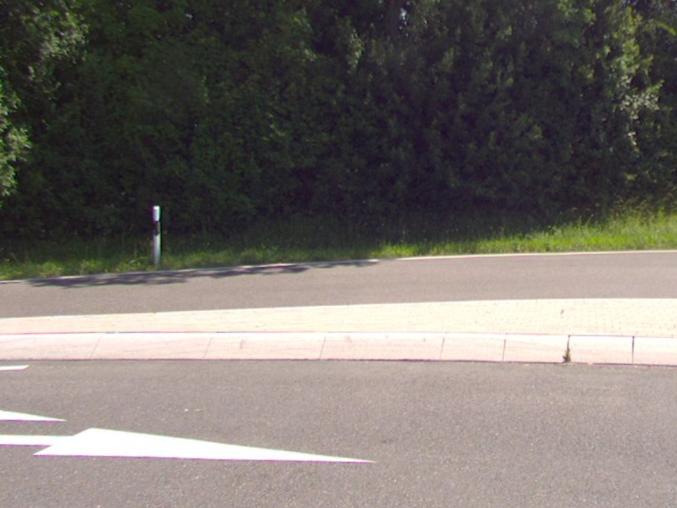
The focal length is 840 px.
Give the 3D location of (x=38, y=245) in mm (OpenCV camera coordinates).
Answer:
(-5753, -218, 17525)

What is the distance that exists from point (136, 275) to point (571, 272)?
7025mm

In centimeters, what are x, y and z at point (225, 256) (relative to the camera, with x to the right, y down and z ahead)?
(-215, 1, 1699)

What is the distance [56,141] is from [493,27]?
907 centimetres

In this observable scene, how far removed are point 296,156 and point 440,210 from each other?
349 cm

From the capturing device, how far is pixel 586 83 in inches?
693

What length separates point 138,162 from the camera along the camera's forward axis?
17.7 metres

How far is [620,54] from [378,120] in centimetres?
604

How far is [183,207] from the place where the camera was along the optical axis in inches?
704

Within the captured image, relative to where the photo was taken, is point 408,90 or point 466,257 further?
point 408,90

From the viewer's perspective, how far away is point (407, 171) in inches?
696

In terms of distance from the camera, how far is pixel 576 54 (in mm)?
17942

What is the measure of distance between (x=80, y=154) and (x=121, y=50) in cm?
231

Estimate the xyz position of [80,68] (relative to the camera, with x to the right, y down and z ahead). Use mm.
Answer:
(-5219, -3732, 17872)

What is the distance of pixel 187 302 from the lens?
11044 mm

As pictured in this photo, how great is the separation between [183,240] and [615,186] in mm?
9691

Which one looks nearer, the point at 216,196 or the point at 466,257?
the point at 466,257

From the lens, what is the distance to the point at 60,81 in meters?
17.5

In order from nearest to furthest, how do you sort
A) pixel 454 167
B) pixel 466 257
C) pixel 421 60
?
pixel 466 257 < pixel 421 60 < pixel 454 167

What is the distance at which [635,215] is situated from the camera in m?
18.2

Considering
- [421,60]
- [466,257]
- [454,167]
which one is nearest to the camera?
[466,257]

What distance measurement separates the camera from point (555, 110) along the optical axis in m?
18.1

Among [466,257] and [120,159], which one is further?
[120,159]
